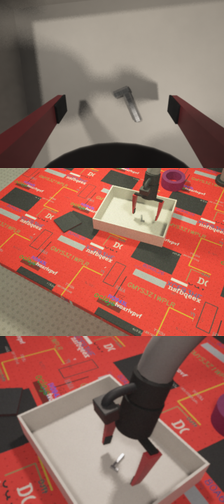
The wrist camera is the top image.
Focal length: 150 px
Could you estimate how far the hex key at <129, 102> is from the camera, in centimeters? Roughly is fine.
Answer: About 16 centimeters from the camera.
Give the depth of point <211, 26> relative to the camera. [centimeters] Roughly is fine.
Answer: It's roughly 16 centimeters from the lens.
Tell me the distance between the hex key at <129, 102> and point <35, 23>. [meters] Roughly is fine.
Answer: I'd say 0.13 meters.
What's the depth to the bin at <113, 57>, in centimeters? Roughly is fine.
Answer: 17 centimeters, roughly.
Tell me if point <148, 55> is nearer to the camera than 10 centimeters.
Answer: no
